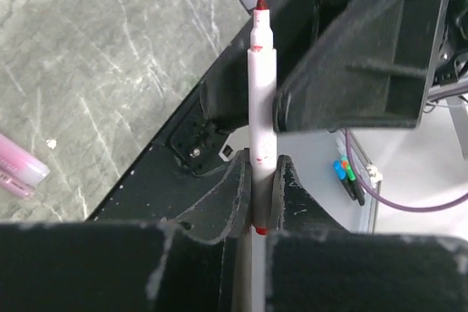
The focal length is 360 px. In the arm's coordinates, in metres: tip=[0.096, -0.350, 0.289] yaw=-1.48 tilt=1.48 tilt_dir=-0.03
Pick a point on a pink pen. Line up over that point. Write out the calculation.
Pink pen: pixel (14, 160)
Spot straight below the gripper: (269, 161)
Error right in the picture ≈ -0.025 m
Error up in the picture ≈ 0.056 m
Picture right, in the arm's axes = (cos(yaw), sin(yaw)) = (cos(-1.48), sin(-1.48)) = (0.091, -0.996)
Picture up, in the arm's axes = (-sin(yaw), cos(yaw)) = (0.996, 0.091)
Move = error right * picture right + error up * picture up = -0.025 * (0.091, -0.996) + 0.056 * (0.996, 0.091) = (0.054, 0.030) m
Goal = tip + move = (0.096, -0.350) + (0.054, 0.030) = (0.150, -0.320) m
Length of the move = sqrt(0.054^2 + 0.030^2) = 0.062 m
Lined up to begin with (within 0.02 m)? 0.062 >= 0.02, so no
